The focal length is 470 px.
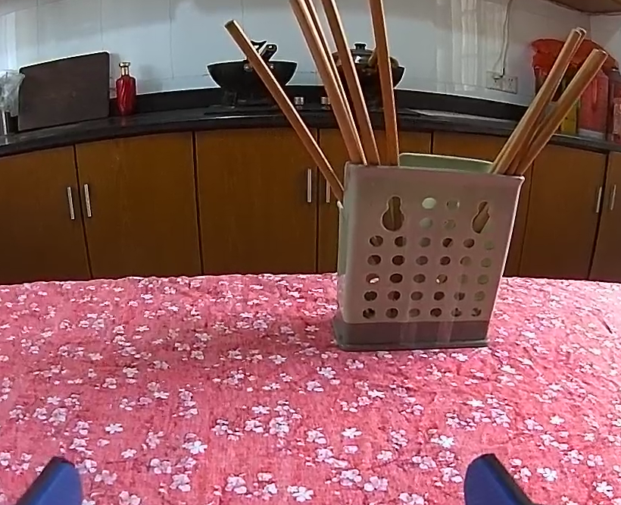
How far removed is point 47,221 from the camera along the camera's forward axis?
136.6 centimetres

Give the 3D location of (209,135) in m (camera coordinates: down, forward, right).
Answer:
(-0.366, 1.383, -0.302)

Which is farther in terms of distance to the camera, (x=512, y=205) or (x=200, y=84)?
(x=200, y=84)

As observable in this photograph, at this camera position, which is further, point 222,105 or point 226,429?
point 222,105

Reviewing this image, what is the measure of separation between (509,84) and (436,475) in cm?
223.3

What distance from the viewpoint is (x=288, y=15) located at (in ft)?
5.956

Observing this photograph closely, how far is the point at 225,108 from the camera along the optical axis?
1.606 m

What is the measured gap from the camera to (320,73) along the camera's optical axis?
268 mm

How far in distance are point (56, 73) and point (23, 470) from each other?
1932 millimetres

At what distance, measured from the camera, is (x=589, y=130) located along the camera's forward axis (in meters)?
1.782

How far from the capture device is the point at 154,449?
0.792 feet

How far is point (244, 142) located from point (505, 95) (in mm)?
1383

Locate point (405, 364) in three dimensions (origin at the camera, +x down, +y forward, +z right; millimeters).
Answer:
(83, 341, 73)

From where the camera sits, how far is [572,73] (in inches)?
72.19

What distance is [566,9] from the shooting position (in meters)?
1.938

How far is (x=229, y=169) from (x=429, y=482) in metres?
1.301

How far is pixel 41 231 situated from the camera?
137.3 cm

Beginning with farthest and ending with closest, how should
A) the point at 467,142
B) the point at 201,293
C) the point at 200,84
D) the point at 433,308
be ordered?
the point at 200,84, the point at 467,142, the point at 201,293, the point at 433,308

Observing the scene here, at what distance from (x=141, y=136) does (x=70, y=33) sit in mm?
866

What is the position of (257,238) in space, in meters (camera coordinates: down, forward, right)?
(-0.047, 1.513, -0.172)

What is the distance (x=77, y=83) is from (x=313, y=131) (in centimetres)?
105.4

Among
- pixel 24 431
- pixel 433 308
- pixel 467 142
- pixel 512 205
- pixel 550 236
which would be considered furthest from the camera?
pixel 550 236

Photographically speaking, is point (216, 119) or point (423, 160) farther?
point (216, 119)
